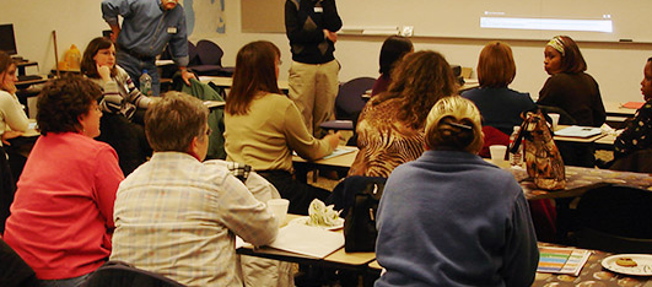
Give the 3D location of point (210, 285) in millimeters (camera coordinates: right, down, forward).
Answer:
(-355, 436, 2622)

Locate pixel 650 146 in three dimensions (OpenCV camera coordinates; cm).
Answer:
(158, 1, 421)

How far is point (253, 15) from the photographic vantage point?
1128 centimetres

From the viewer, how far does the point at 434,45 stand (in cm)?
1004

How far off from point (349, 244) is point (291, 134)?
1333 millimetres

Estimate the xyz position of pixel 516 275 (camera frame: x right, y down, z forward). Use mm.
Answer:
(545, 378, 2462)

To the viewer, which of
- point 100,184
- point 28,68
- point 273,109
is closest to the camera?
point 100,184

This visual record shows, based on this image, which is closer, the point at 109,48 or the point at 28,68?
the point at 109,48

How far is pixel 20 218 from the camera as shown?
313 centimetres

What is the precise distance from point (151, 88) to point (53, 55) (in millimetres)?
2362

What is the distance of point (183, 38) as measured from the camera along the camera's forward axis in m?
7.38

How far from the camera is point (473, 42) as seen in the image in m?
9.82

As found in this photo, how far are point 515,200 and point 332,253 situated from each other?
30.2 inches

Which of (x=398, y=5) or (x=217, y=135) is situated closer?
(x=217, y=135)

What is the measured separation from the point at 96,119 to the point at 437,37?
705 centimetres

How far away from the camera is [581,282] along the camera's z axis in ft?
8.64

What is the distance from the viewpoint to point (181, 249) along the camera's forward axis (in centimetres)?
259

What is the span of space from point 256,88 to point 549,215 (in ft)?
4.97

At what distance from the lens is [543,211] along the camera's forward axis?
12.9 feet

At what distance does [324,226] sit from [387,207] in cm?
72

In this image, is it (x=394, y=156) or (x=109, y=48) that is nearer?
(x=394, y=156)

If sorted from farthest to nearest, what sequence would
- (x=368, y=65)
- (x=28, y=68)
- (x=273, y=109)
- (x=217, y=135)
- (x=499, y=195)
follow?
(x=368, y=65)
(x=28, y=68)
(x=217, y=135)
(x=273, y=109)
(x=499, y=195)

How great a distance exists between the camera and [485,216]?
2.38m
